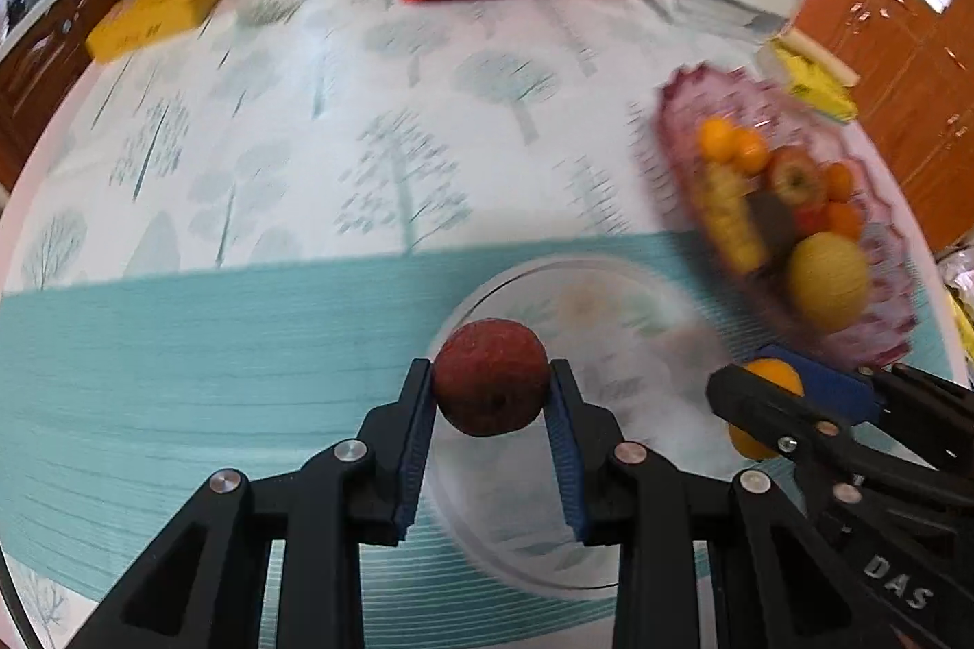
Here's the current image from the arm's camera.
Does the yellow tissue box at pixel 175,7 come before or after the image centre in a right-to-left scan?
after
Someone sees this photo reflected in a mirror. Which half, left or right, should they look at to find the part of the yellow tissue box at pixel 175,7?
right
